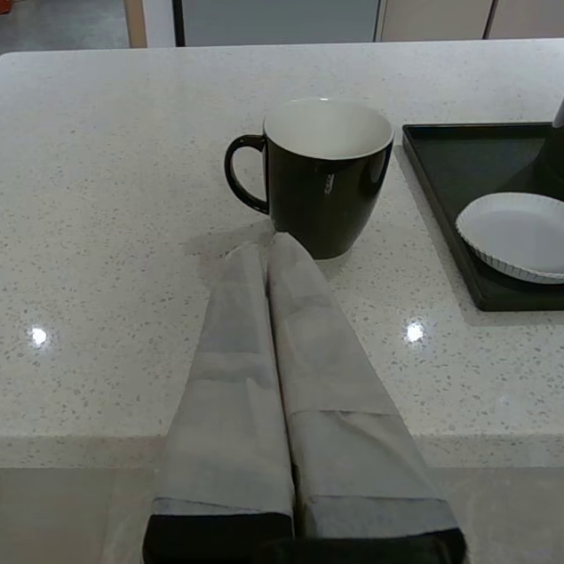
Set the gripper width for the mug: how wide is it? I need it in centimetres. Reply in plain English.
Somewhere near 10 centimetres.
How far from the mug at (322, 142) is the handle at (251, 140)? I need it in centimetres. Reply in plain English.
Looks like 6 centimetres.
